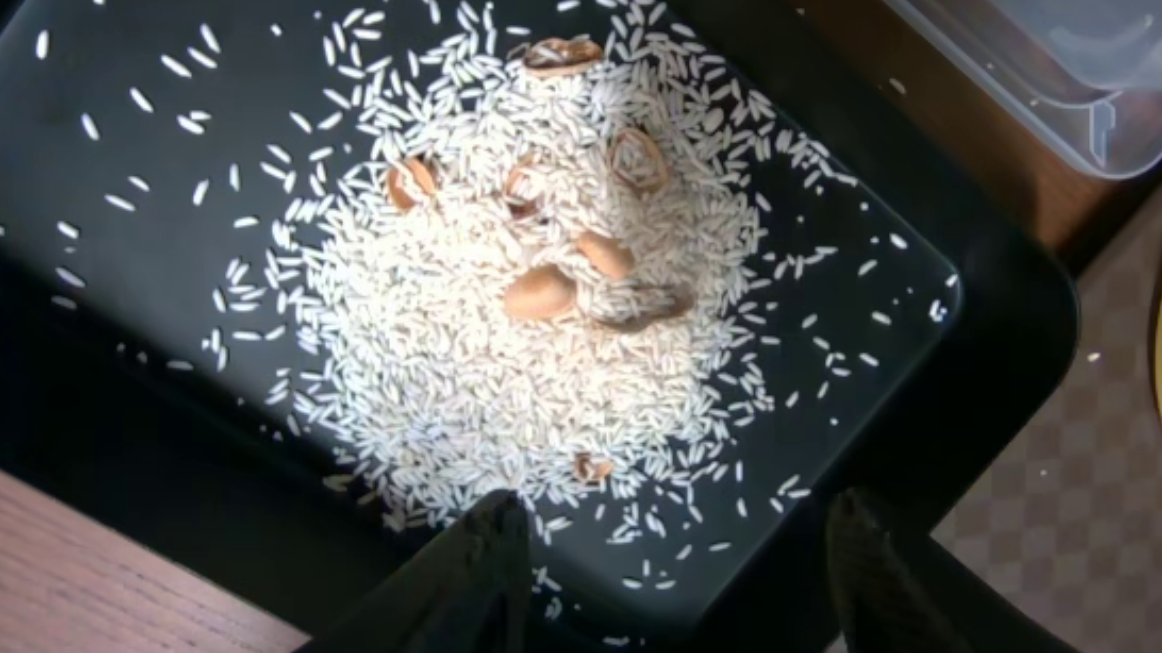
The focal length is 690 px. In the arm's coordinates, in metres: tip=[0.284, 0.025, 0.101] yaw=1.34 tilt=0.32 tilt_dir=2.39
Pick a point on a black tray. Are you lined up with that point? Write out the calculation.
Black tray: pixel (145, 449)
Spot straight below the gripper: (612, 334)
Gap right in the image ~ -0.118 m
Gap up in the image ~ -0.024 m
Image right, in the arm's axes = (cos(yaw), sin(yaw)) = (cos(1.34), sin(1.34)) = (0.229, 0.973)
Image up, in the arm's axes = (-sin(yaw), cos(yaw)) = (-0.973, 0.229)
Move = gap right * image right + gap up * image up = -0.118 * (0.229, 0.973) + (-0.024) * (-0.973, 0.229) = (-0.004, -0.120) m
New position = tip + move = (0.284, 0.025) + (-0.004, -0.120) = (0.280, -0.095) m
Distance to move = sqrt((-0.004)**2 + (-0.120)**2) = 0.120 m
Lined up (within 0.02 m)? 0.120 >= 0.02, so no
